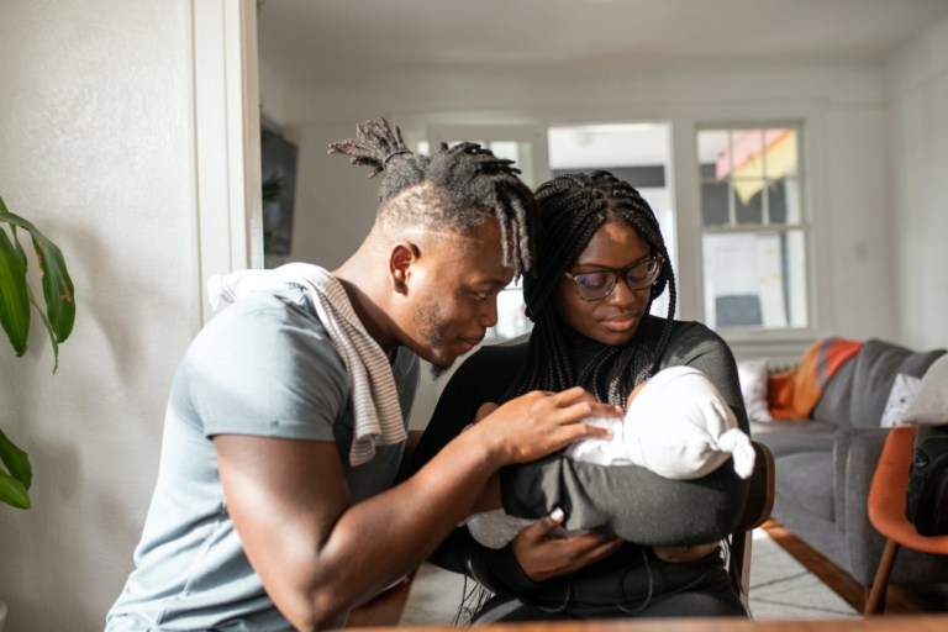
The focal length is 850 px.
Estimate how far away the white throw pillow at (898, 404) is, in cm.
427.7
